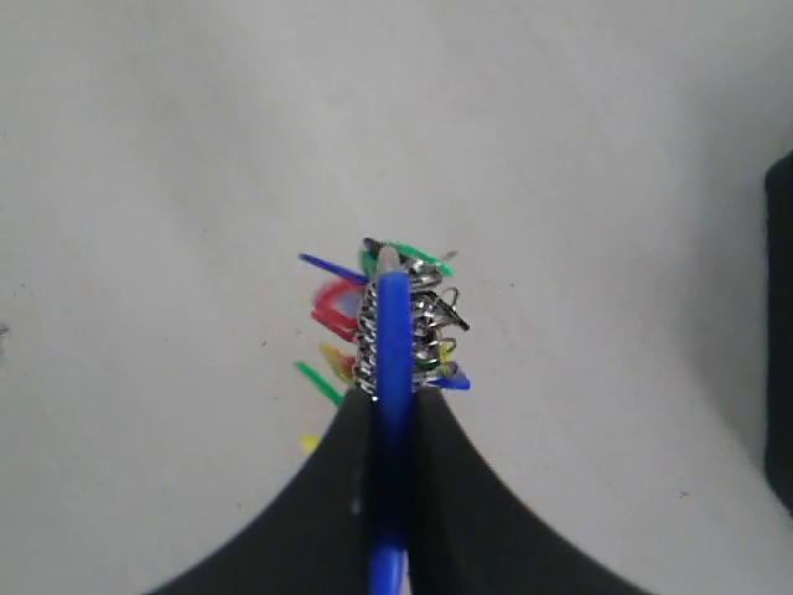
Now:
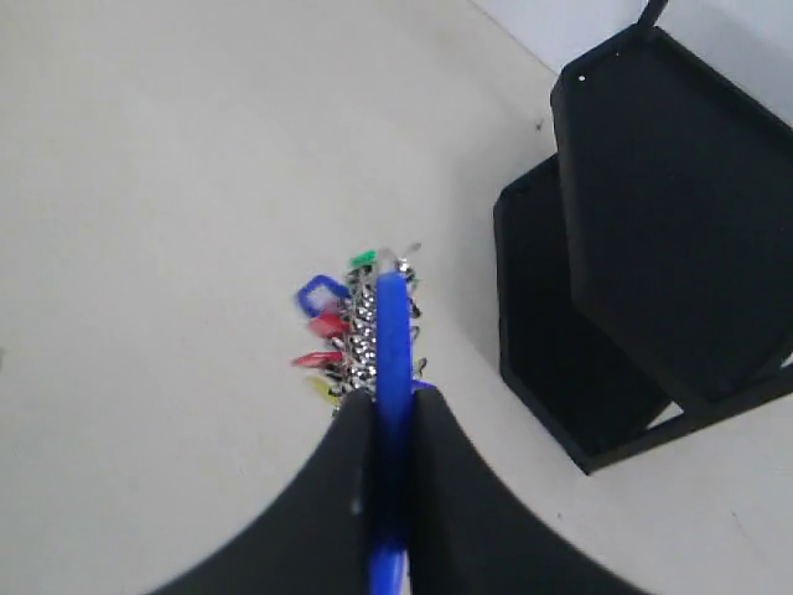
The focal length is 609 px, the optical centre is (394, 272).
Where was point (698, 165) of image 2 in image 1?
out of view
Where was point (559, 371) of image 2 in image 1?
out of view
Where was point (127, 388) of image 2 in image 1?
[174, 398]
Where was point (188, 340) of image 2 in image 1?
[268, 333]
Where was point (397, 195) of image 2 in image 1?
[602, 133]
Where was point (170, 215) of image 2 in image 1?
[259, 132]
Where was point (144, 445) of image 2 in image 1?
[190, 493]
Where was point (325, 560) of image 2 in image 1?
on the gripper
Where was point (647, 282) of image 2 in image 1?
out of view
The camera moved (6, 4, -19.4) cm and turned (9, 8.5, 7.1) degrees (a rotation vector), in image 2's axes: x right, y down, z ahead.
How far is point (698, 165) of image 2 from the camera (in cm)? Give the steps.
In image 1: out of view, so can't triangulate
Depth by eye ≈ 42.4 cm
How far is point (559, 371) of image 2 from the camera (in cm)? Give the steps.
In image 1: out of view, so can't triangulate
Depth by eye ≈ 51.2 cm
